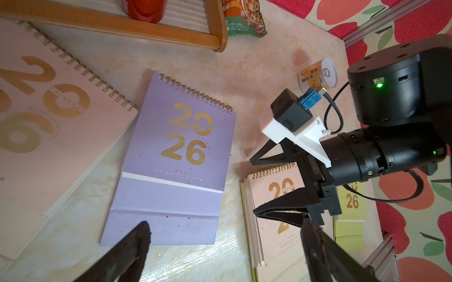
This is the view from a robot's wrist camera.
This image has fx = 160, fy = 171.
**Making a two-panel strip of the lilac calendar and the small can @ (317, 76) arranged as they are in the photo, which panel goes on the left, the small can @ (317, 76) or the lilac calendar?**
the lilac calendar

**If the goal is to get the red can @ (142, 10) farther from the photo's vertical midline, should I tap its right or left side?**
right

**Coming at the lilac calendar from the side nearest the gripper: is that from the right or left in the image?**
right

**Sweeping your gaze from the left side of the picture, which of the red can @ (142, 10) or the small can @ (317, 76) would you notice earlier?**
the red can

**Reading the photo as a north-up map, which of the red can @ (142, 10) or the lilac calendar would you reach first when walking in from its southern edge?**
the lilac calendar

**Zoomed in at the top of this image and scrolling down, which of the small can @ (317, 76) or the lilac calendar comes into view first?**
the small can

